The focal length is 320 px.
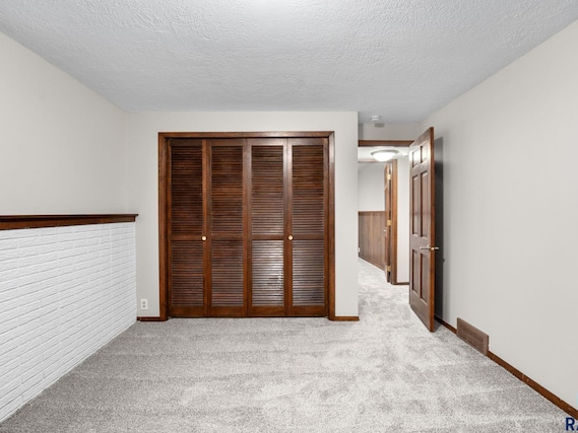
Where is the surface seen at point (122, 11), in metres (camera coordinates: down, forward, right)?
(-1.11, 1.70, -0.90)

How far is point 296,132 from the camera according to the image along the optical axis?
3435mm

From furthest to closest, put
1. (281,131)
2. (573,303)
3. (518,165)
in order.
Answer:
(281,131) → (518,165) → (573,303)

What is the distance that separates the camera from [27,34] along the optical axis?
1.93 metres

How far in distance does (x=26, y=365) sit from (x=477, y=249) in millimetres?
3470

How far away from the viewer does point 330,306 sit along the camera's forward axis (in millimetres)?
3418

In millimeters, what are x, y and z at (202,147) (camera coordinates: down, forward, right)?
(-761, 3479, -954)

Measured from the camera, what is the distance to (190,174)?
3489 mm

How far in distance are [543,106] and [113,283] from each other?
12.2 ft

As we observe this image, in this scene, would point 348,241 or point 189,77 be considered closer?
point 189,77

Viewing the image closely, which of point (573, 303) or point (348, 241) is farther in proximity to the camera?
point (348, 241)

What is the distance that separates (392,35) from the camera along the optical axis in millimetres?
1942

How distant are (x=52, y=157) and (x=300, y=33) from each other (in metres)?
1.99

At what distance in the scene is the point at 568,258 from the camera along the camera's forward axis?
6.25 ft

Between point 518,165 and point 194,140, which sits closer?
point 518,165

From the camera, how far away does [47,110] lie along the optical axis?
2.28 meters

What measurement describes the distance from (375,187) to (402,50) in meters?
5.60

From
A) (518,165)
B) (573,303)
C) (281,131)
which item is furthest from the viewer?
(281,131)

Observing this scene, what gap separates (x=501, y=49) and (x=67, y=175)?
10.8 feet

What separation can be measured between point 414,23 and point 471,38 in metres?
0.45

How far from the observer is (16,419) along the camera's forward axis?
1827 millimetres

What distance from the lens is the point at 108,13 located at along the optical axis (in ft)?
5.64

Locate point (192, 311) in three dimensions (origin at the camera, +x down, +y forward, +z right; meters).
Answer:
(1.06, 3.50, -1.07)
